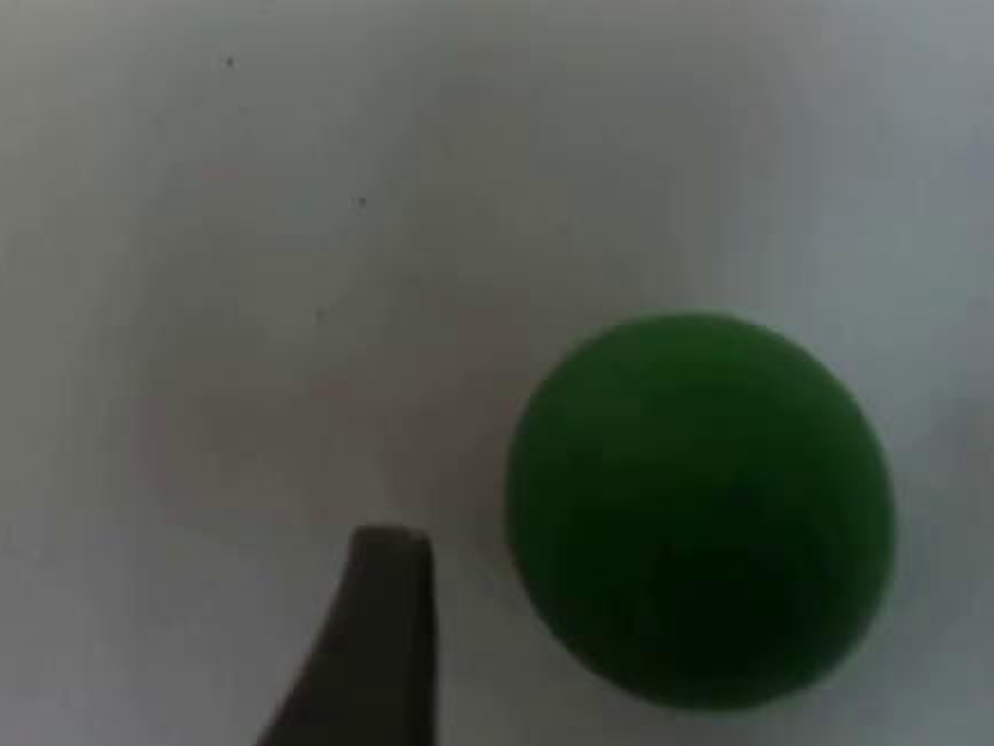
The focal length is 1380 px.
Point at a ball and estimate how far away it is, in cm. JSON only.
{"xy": [694, 515], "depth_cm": 15.0}
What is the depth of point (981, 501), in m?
0.179
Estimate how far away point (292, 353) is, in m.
0.190
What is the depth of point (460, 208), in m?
0.189
